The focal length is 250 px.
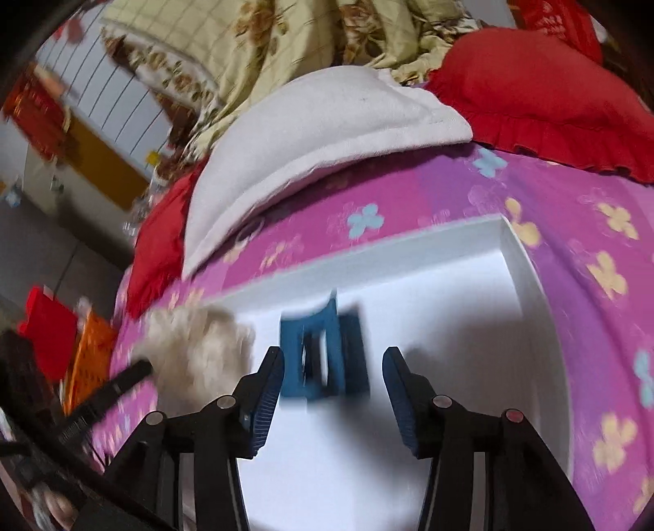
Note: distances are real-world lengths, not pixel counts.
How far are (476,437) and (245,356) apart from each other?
19.7 cm

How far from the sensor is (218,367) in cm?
19.1

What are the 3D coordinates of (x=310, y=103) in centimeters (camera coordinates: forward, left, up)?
(21.9, 2.1, 20.2)

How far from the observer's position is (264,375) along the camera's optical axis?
0.308ft

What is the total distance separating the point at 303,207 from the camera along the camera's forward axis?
0.287m

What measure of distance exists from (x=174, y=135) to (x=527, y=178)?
3.249 ft

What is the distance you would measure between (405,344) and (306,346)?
63mm

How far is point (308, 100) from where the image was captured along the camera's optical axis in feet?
0.731

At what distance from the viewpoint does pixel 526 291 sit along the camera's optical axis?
0.360 ft

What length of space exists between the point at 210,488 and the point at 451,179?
249 mm

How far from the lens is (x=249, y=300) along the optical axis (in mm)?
223

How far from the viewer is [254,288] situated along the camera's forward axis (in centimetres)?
21.0

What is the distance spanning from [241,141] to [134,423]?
0.472 meters

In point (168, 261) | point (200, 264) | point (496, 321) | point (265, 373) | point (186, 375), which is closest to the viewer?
point (265, 373)

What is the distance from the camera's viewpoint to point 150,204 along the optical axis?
75.3cm

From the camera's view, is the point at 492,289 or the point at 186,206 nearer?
the point at 492,289

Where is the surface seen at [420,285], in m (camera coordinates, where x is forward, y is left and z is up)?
(0.163, -0.061, 0.003)

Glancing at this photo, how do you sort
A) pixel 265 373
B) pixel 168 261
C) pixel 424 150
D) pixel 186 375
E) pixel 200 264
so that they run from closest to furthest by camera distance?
pixel 265 373 < pixel 186 375 < pixel 424 150 < pixel 200 264 < pixel 168 261

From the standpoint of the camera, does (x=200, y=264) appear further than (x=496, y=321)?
Yes

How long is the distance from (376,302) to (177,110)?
918 millimetres

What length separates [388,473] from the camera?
0.114 m

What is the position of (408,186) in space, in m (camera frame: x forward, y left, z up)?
(0.217, -0.075, 0.099)

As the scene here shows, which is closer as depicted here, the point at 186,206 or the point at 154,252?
the point at 186,206
